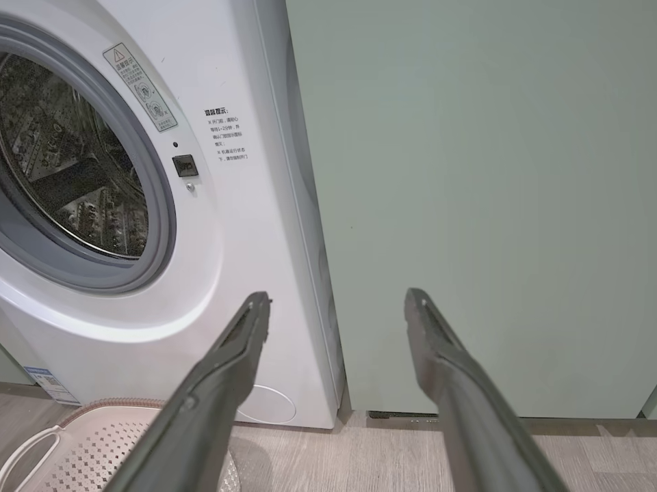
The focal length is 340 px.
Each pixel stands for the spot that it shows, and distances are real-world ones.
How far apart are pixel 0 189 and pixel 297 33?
1.678 ft

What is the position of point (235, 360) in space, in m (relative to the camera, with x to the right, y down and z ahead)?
(-0.022, 0.027, 0.078)

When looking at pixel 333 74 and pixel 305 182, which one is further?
pixel 305 182

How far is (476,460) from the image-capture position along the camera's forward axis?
0.195ft

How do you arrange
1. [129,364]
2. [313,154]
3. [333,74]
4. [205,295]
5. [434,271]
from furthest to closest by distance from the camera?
1. [129,364]
2. [205,295]
3. [434,271]
4. [313,154]
5. [333,74]

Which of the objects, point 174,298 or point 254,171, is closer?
point 254,171

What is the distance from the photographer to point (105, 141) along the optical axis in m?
0.702

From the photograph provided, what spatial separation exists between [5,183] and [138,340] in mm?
305

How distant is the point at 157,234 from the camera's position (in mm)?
413

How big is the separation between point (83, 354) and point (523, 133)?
0.706 metres

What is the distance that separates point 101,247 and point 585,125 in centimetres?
67.5

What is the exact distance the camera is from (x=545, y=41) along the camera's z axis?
9.55 inches

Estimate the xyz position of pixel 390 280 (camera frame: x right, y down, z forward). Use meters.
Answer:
(0.070, 0.040, 0.380)

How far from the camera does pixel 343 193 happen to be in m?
0.333

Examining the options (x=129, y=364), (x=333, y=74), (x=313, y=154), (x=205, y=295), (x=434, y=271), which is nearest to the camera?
(x=333, y=74)

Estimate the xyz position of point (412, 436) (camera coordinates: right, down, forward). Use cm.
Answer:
(14.2, 32.5, 56.4)

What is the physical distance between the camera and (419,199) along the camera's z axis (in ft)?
1.064

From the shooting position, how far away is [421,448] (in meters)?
0.544

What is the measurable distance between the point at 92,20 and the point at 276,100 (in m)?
0.181

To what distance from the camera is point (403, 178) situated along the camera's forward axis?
0.314m

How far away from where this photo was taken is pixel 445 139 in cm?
29.1

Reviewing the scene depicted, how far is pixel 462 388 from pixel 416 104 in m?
0.259

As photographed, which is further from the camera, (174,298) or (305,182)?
(174,298)
